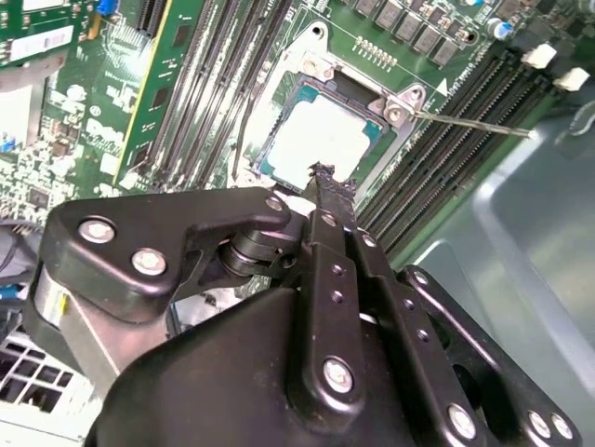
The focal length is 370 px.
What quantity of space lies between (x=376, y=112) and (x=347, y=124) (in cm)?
1.6

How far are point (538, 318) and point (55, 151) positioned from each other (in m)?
0.25

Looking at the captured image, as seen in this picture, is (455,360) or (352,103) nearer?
(455,360)

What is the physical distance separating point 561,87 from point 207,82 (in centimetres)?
16.2

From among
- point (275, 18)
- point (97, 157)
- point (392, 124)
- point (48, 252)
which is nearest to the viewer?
point (48, 252)

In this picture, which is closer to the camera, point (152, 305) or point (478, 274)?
point (152, 305)

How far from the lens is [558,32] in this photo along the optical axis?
0.16 metres

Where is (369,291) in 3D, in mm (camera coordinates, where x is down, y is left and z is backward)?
(20, -20, -103)

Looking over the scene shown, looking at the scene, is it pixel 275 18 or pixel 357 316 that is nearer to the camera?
pixel 357 316

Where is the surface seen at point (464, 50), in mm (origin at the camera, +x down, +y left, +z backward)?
(-78, -77, -168)

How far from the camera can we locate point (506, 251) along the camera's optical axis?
17.4 cm

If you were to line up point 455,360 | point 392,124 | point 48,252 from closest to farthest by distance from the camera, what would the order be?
point 48,252
point 455,360
point 392,124

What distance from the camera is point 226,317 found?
7.2cm

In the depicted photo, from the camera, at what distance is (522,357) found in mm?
144

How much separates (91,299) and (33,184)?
195 millimetres

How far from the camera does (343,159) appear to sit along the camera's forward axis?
0.630ft

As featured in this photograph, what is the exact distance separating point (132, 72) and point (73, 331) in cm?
14.9

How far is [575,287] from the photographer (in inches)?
5.46

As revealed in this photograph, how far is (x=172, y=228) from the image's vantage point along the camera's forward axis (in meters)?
0.08

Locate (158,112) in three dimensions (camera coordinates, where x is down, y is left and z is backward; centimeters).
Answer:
(-5.3, 6.6, -17.7)

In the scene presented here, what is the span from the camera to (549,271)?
0.496ft

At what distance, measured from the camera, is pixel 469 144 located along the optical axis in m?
0.19

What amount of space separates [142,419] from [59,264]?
34 millimetres
